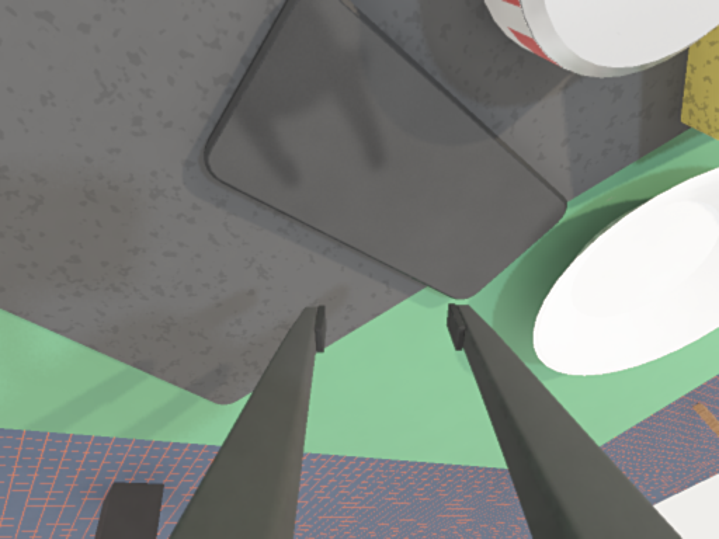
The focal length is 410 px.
### Please determine how far apart the plate near (638, 285) and the point at (549, 20) are. No need to be exact.
21 cm

### The plate near (638, 285) nearer to the lens than the point at (278, 131)? (yes/no)
no

### depth of the phone near (377, 153)
No need to be exact.
16 cm

### Camera distance of the point at (549, 20)? No need to be exact.
11 cm

### distance from camera to the point at (228, 280)? No need to be exact.
19 cm

### Camera distance of the point at (110, 190)? No need to be exact.
15 cm

### how far between the point at (167, 93) and the phone near (377, 153)
No need to be exact.
7 cm

### Which sits further from the lens, the point at (565, 315) or the point at (167, 93)?
the point at (565, 315)

